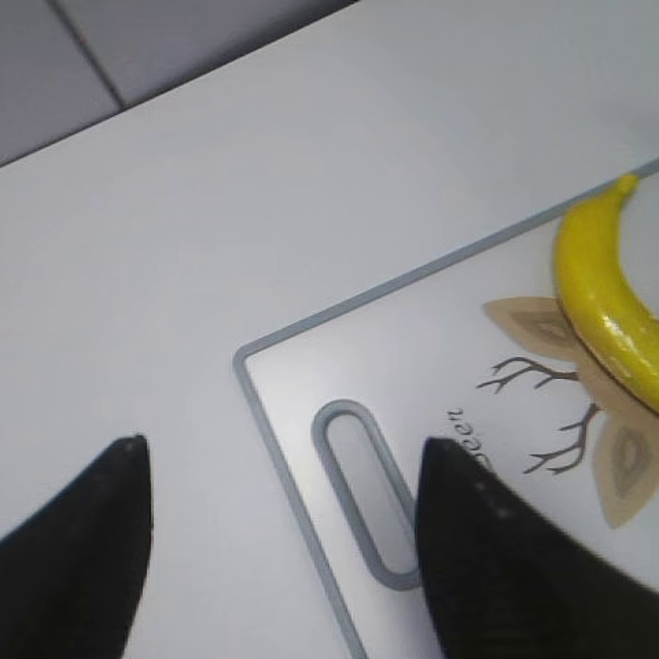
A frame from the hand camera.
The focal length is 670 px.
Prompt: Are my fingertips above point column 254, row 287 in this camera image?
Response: no

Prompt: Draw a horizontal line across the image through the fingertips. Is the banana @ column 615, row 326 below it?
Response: no

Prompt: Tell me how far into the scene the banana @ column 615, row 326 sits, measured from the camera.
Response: 14.5 inches

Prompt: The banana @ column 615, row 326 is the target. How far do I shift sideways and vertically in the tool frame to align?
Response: 7.2 inches right, 2.6 inches down

